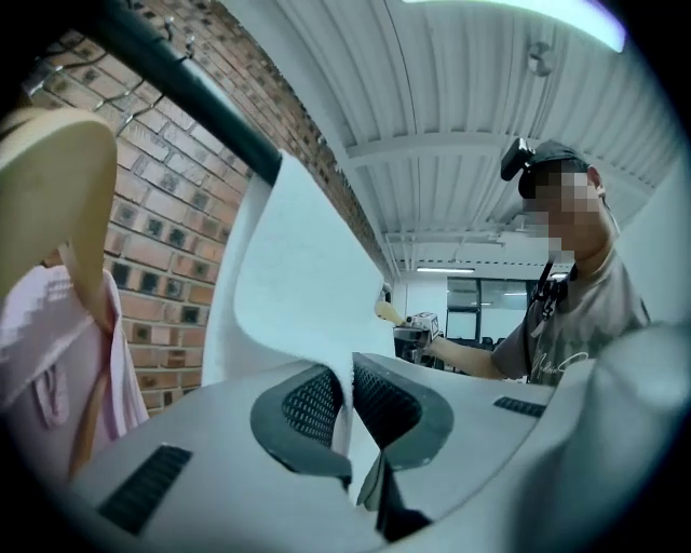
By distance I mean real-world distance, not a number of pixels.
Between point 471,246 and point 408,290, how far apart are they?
1839 mm

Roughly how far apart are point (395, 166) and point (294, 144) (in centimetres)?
130.4

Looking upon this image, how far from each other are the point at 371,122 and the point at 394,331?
1619 millimetres

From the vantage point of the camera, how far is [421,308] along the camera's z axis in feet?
12.744

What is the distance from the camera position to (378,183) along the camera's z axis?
1824 millimetres

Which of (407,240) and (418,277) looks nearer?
(407,240)

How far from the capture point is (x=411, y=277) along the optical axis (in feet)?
13.534

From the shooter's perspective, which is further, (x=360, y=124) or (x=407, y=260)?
(x=407, y=260)

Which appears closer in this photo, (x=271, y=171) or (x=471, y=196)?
(x=271, y=171)

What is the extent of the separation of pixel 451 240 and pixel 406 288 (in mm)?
1980

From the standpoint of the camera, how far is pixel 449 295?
152.58 inches

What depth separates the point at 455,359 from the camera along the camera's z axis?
40.8 centimetres

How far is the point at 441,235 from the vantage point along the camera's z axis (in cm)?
240.3

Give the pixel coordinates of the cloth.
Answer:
(298, 282)

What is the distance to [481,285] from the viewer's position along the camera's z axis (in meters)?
3.647

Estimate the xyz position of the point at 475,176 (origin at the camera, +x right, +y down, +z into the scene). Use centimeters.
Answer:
(147.1, -107.6, 135.0)

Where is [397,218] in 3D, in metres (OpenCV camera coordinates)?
(0.893, -0.892, 2.497)

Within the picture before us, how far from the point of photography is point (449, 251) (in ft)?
10.493
